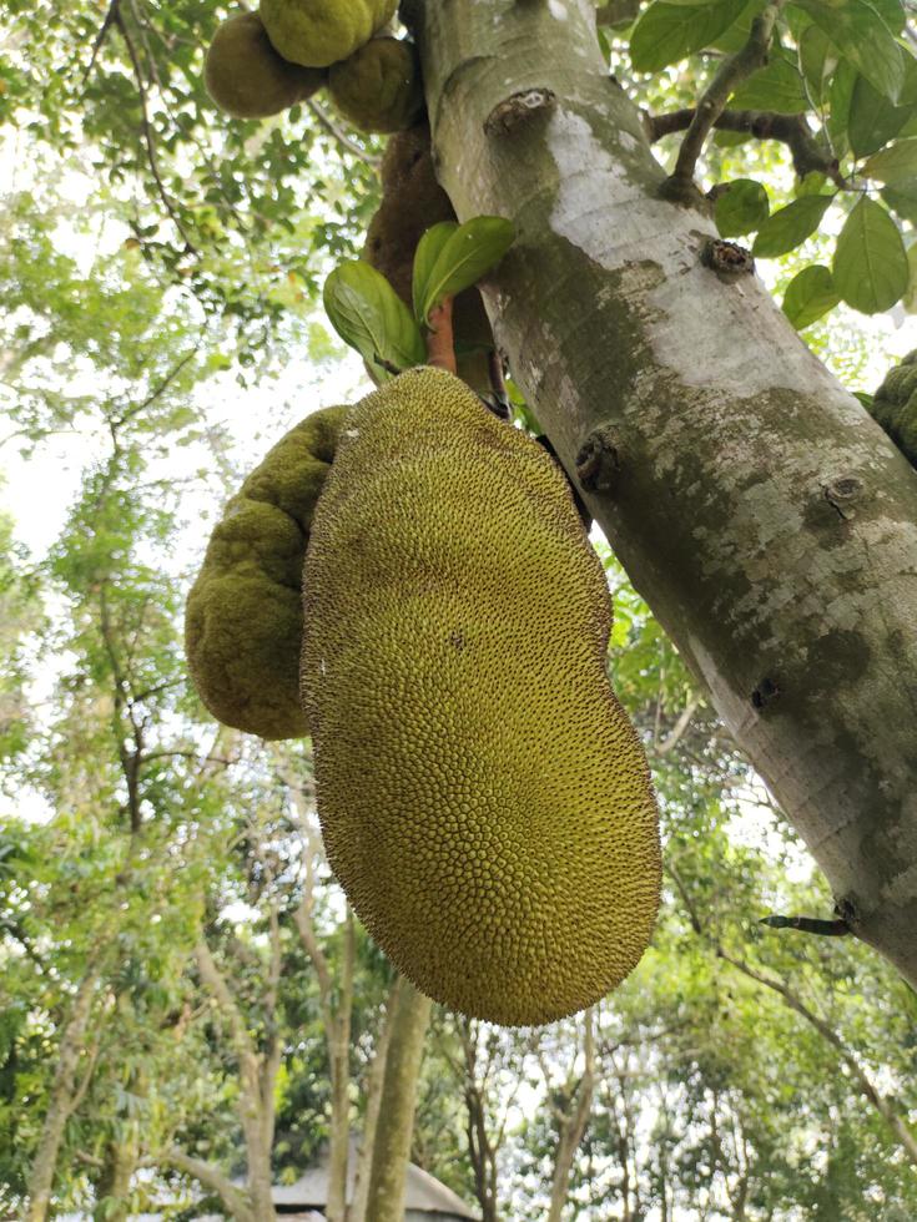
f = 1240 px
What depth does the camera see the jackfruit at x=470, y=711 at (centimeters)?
Approximately 73.2 centimeters

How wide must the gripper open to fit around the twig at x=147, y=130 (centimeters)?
Approximately 1.2 centimeters

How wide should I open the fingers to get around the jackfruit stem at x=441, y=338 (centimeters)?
Approximately 2.3 centimeters

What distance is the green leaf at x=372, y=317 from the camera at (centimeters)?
Approximately 108.1 centimeters

